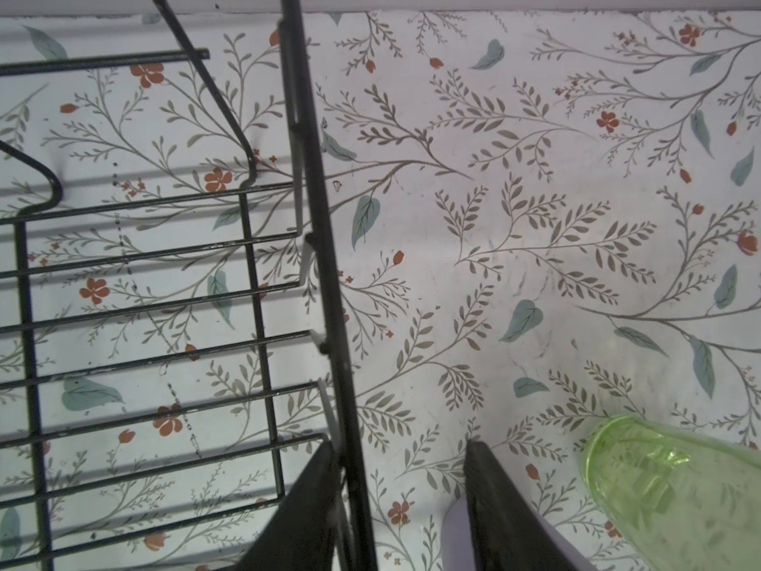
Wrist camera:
Prompt: To centre the frosted pale-green tumbler @ column 707, row 502 in the photo, should the frosted pale-green tumbler @ column 707, row 502 be slid left or right, as seen from the camera?
Response: left

Prompt: When the frosted pale-green tumbler @ column 707, row 502 is dragged toward the photo's centre, which side of it leads, right or left?
Response: left

